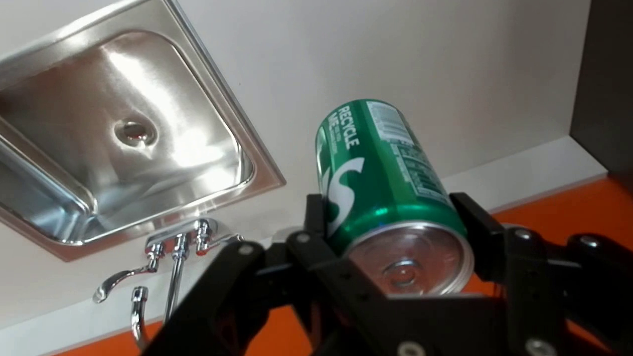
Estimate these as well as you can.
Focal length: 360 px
Q1. Report the depth value at the spot at <555, 145>.
(1) 685 mm
(2) 459 mm
A1. (1) 685 mm

Q2. Camera distance of the spot at <233, 211>?
(1) 1657 mm
(2) 1088 mm
(3) 714 mm
A2. (3) 714 mm

Q3. the camera and the spot at <54, 238> more than 340 mm apart?
(1) No
(2) Yes
A3. (2) Yes

Q4. Does the spot at <16, 289> or the spot at <410, 142> sit farther from the camera?
(1) the spot at <16, 289>
(2) the spot at <410, 142>
A4. (1) the spot at <16, 289>

Q5. Can you tell how far the spot at <279, 160> is from the camera?
(1) 1157 mm
(2) 353 mm
(3) 2095 mm
(4) 639 mm
A5. (4) 639 mm

Q6. At what distance from the camera does the spot at <232, 199> appear?
(1) 84 mm
(2) 684 mm
(3) 340 mm
(4) 169 mm
A6. (2) 684 mm

